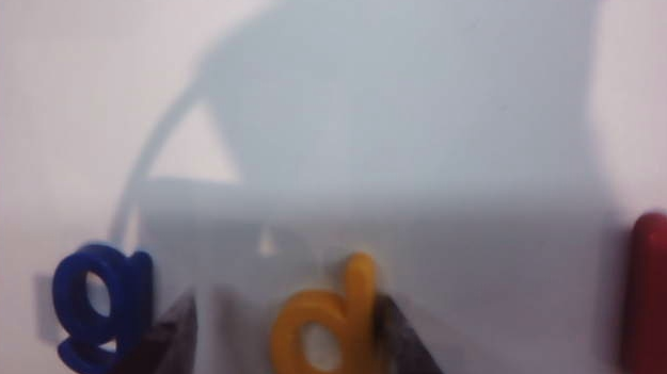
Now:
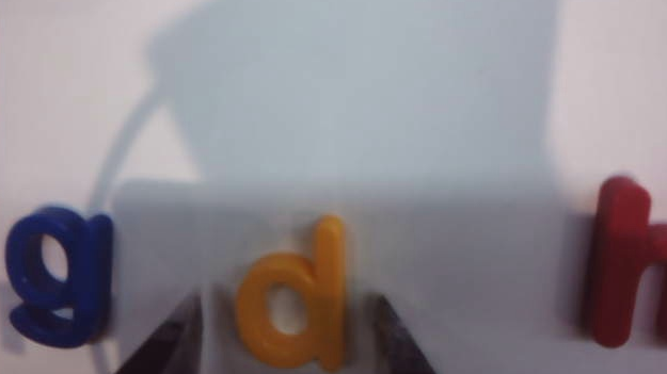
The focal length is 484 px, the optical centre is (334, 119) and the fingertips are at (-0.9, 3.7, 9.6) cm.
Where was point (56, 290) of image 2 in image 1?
[98, 324]
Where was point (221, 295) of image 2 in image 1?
[256, 328]
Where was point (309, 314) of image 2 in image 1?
[341, 351]
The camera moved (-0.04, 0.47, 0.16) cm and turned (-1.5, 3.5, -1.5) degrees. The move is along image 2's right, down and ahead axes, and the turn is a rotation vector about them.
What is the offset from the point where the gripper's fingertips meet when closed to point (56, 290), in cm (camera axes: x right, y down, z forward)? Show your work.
Same point in image 1: (98, 324)
Lens distortion: small
Without the rotation = (98, 324) rotated by (1.5, -3.5, 1.5) degrees = (58, 309)
Parallax in y = 309 - 290 = 19 px
Pixels from centre = 309 - 119 = 190 px
Depth = (focal length * move down - pixels from centre * move ahead) / parallax = (484 * 0.47 - 190 * 0.16) / 19 = (227.48 - 30.4) / 19 = 197.08 / 19 = 10.4 cm
Right of the camera = (x - centre x) * depth / focal length = (56 - 334) * 10.4 / 484 = -6.0 cm
Down from the camera = (y - centre y) * depth / focal length = (290 - 119) * 10.4 / 484 = 3.7 cm
From the fingertips = (right, down, depth) - fingertips = (-6.0, 3.7, 10.4) - (-0.9, 3.7, 9.6) = (-5.1, 0.0, 0.8) cm
Would the fingertips close on that exact spot? no
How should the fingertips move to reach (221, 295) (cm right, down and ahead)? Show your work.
Same point in image 1: (256, 328)
Lens distortion: small
Without the rotation = (256, 328) rotated by (1.5, -3.5, 1.5) degrees = (221, 313)
Parallax in y = 313 - 295 = 18 px
Pixels from centre = 313 - 119 = 194 px
Depth = (focal length * move down - pixels from centre * move ahead) / parallax = (484 * 0.47 - 194 * 0.16) / 18 = (227.48 - 31.04) / 18 = 196.44 / 18 = 10.9 cm
Right of the camera = (x - centre x) * depth / focal length = (221 - 334) * 10.9 / 484 = -2.5 cm
Down from the camera = (y - centre y) * depth / focal length = (295 - 119) * 10.9 / 484 = 4.0 cm
From the fingertips = (right, down, depth) - fingertips = (-2.5, 4.0, 10.9) - (-0.9, 3.7, 9.6) = (-1.6, 0.3, 1.3) cm
Would the fingertips close on that exact spot? maybe
